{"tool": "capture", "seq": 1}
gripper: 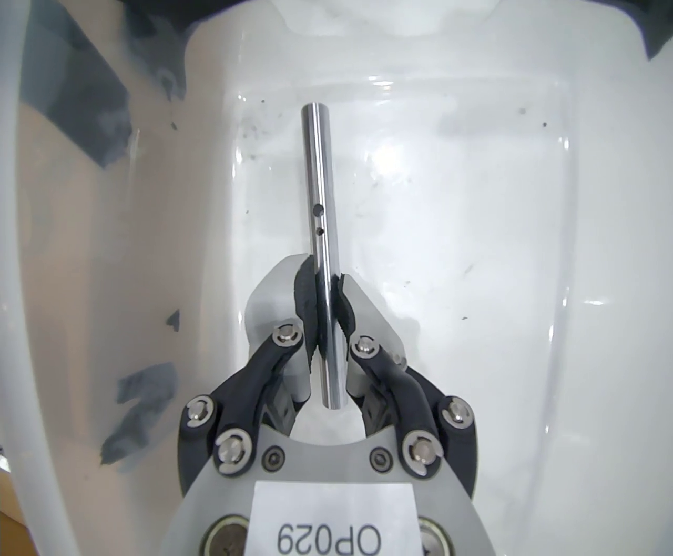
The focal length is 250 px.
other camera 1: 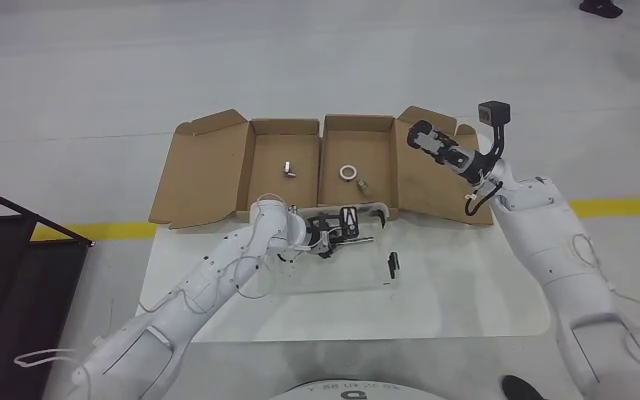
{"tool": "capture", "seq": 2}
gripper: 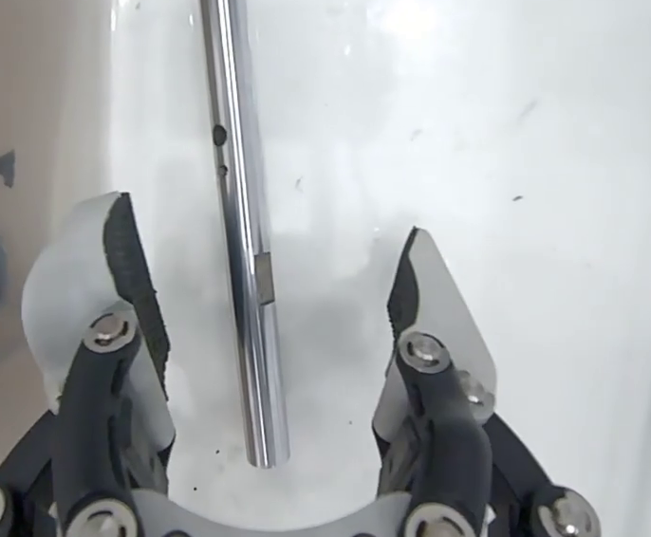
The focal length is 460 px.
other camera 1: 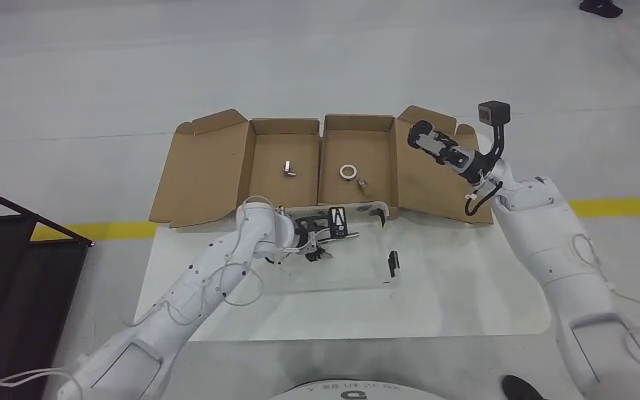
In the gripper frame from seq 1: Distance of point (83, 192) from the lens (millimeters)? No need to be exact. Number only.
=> 68
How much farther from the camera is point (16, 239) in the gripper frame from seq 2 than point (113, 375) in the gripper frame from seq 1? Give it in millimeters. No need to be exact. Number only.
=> 29
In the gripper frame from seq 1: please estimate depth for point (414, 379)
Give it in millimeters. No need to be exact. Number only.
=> 79
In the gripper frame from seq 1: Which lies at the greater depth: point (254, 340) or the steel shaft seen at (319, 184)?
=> steel shaft seen at (319, 184)
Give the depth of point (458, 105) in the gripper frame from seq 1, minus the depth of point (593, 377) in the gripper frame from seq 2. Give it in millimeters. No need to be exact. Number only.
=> -27
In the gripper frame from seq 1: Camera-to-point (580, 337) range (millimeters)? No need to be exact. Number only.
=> 121
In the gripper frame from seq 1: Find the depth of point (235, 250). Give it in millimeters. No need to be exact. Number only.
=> 141
